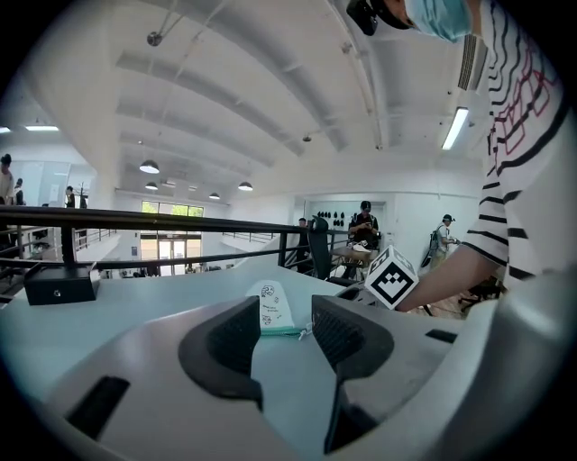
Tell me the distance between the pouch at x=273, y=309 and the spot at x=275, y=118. 4.3 m
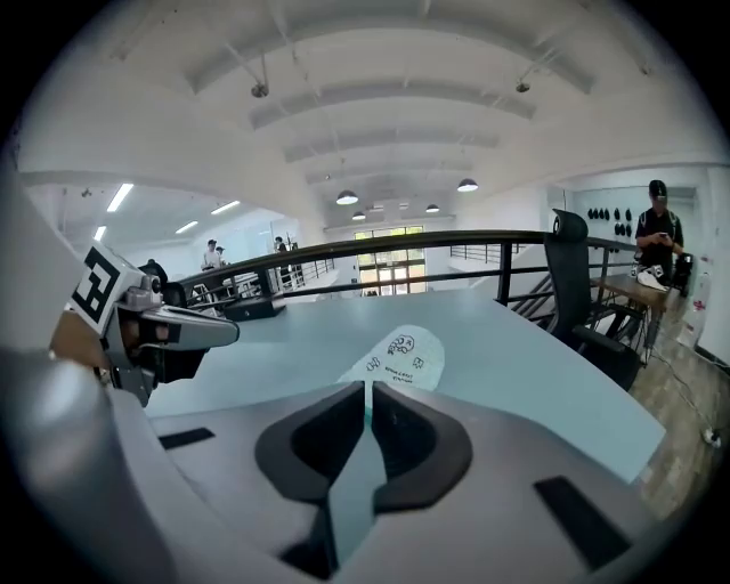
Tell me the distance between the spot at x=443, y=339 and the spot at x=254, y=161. 4.6 m
